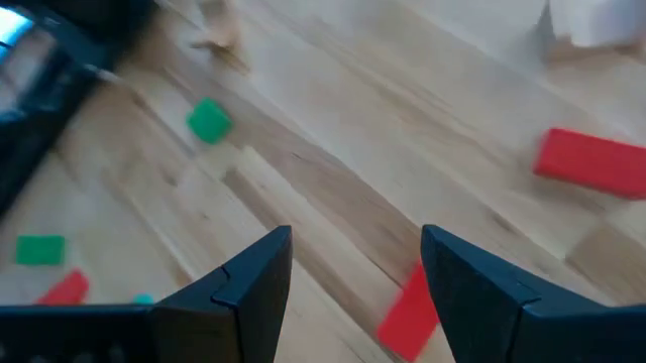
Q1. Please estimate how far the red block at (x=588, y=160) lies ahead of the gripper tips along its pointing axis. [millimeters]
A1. 104

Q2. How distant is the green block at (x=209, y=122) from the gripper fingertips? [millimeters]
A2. 248

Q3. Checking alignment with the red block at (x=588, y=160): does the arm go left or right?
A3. right

